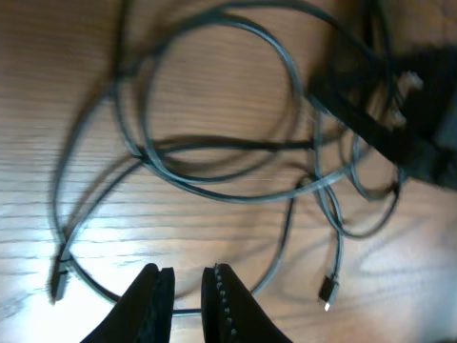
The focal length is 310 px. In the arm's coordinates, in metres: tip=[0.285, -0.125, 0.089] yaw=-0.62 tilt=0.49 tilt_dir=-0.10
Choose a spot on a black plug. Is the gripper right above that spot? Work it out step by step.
Black plug: pixel (328, 292)
Spot straight below the gripper: (116, 195)
Offset right in the picture ≈ 0.186 m
Offset up in the picture ≈ -0.112 m
Picture right, in the arm's axes = (cos(yaw), sin(yaw)) = (cos(-0.62), sin(-0.62)) = (0.814, -0.581)
Picture up, in the arm's axes = (-sin(yaw), cos(yaw)) = (0.581, 0.814)
Move = offset right × picture right + offset up × picture up = 0.186 × (0.814, -0.581) + (-0.112) × (0.581, 0.814) = (0.086, -0.199) m
New position = tip + move = (0.285, -0.125) + (0.086, -0.199) = (0.371, -0.324) m
Length of the move = √(0.086² + (-0.199)²) = 0.217 m
Lined up (within 0.02 m)? 0.217 ≥ 0.02, so no
